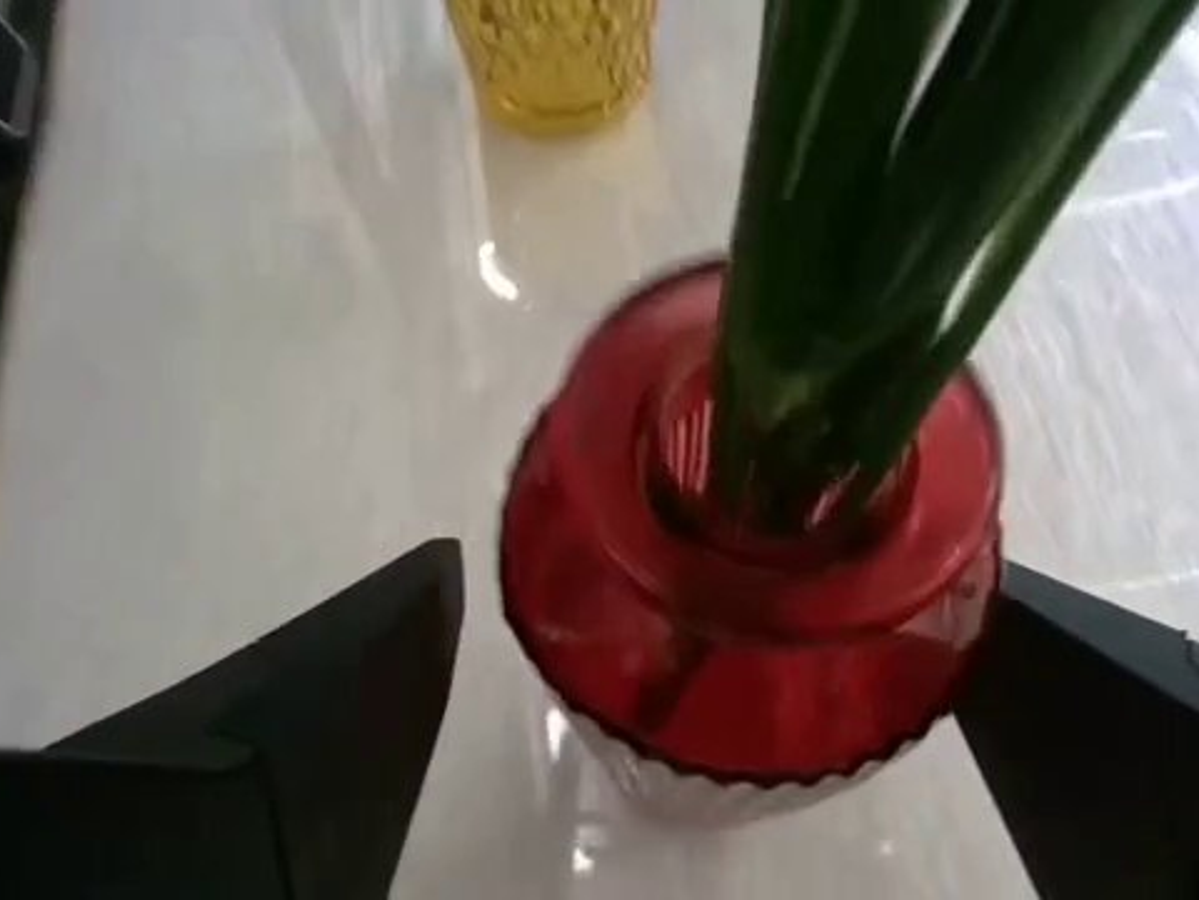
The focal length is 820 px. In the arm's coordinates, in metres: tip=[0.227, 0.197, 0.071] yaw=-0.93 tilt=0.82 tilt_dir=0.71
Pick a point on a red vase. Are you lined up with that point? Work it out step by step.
Red vase: pixel (753, 588)
Where the gripper would land, going straight down: (717, 583)
Error right in the picture ≈ 0.002 m
Error up in the picture ≈ -0.010 m
Picture right, in the arm's axes = (cos(yaw), sin(yaw)) = (cos(-0.93), sin(-0.93)) = (0.598, -0.802)
Picture up, in the arm's axes = (-sin(yaw), cos(yaw)) = (0.802, 0.598)
Move = error right × picture right + error up × picture up = 0.002 × (0.598, -0.802) + (-0.010) × (0.802, 0.598) = (-0.007, -0.008) m
New position = tip + move = (0.227, 0.197) + (-0.007, -0.008) = (0.220, 0.189) m
Length of the move = √((-0.007)² + (-0.008)²) = 0.011 m
Lined up (within 0.02 m)? 0.011 < 0.02, so yes
